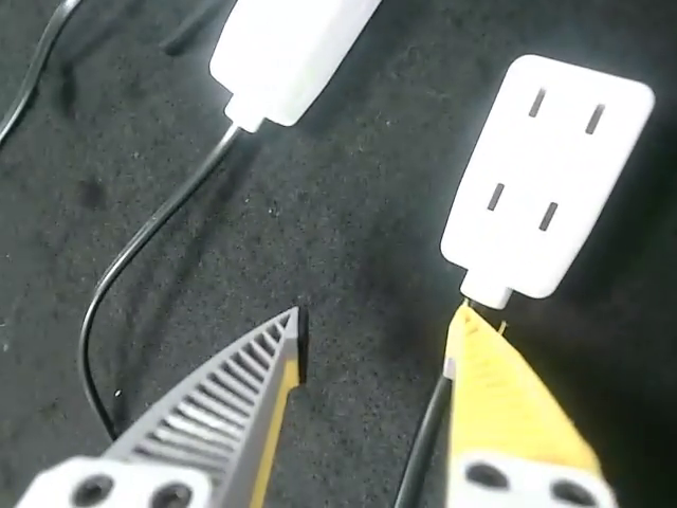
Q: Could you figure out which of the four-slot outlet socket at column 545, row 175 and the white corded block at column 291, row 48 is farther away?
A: The white corded block is the more distant one.
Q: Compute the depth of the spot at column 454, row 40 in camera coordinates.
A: That's 13.2 cm.
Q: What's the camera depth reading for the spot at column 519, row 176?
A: I'd estimate 10.7 cm.
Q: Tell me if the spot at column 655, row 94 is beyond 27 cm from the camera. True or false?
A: false
